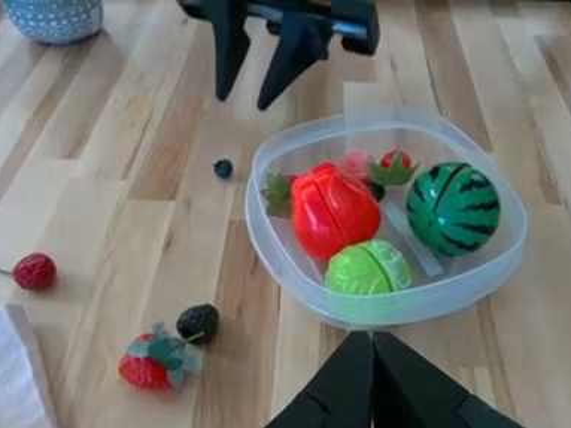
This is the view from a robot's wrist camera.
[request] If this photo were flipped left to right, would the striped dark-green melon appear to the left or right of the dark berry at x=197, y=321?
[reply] left
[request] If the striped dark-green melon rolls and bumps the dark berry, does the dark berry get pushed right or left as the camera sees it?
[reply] left
